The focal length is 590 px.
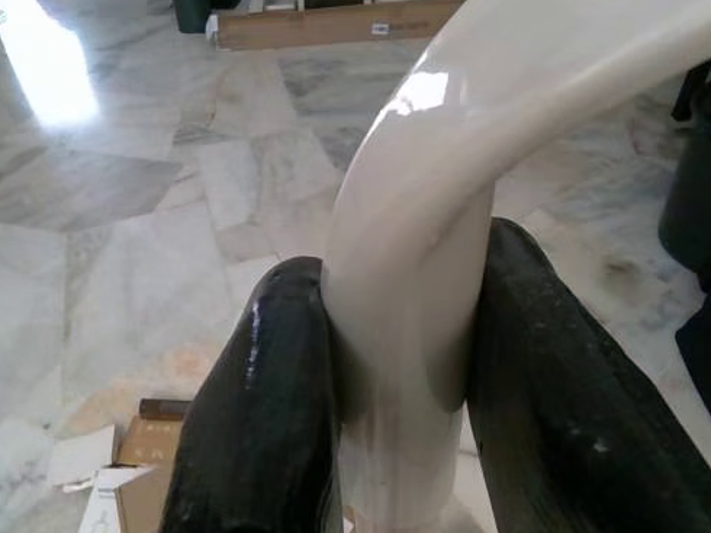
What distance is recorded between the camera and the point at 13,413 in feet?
2.898

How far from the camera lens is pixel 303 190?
1.284 metres

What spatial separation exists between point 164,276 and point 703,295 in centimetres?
96.9

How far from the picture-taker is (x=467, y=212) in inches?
2.57

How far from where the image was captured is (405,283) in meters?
0.066

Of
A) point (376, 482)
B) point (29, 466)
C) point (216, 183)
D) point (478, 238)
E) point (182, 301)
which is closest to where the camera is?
point (478, 238)

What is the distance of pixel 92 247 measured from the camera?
3.822 feet

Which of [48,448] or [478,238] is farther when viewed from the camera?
[48,448]

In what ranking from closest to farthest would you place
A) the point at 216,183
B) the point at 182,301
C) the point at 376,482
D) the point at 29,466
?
the point at 376,482 → the point at 29,466 → the point at 182,301 → the point at 216,183

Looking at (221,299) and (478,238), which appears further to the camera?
(221,299)

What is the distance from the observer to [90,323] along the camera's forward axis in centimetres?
101.7

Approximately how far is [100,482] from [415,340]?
2.726 feet

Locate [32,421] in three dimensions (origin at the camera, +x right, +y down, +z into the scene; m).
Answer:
(-0.497, 0.239, 0.872)

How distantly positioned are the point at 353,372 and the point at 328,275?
1.4cm

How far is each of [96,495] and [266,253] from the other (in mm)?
536

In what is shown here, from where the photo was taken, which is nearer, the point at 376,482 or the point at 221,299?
the point at 376,482

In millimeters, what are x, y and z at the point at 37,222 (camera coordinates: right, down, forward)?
(-682, -94, 1230)

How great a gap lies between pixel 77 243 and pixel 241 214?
0.339 m

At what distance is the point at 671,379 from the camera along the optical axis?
91.5 cm

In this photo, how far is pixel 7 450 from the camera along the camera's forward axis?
837mm

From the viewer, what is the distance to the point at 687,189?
1052 mm

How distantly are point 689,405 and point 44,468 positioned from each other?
3.133ft

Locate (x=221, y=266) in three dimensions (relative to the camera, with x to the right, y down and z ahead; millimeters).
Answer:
(-258, 0, 1115)
